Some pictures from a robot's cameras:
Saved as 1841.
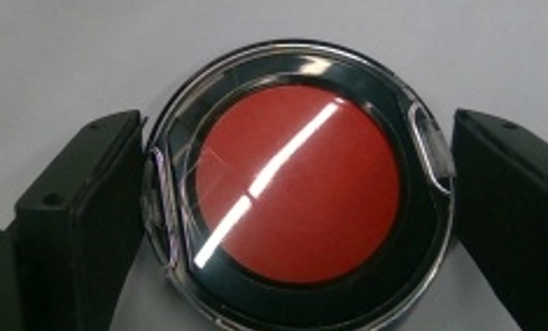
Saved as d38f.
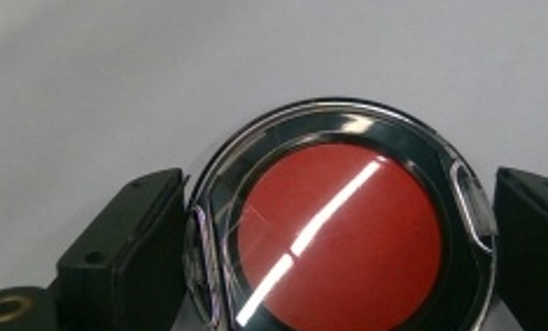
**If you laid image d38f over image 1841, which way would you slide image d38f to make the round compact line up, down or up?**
up

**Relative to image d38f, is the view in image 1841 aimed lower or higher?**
lower

